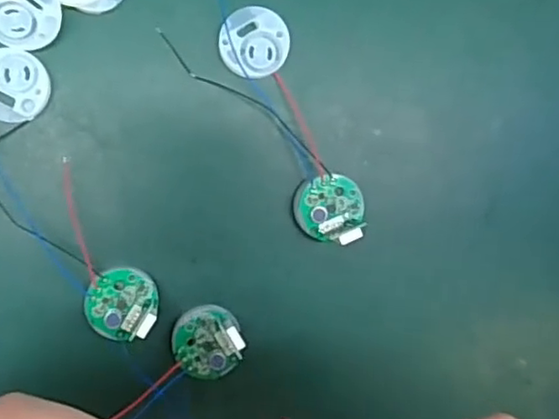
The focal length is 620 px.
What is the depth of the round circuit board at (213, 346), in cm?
22.9
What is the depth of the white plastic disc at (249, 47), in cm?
23.4
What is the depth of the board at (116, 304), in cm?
22.4
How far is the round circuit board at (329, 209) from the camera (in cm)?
23.6
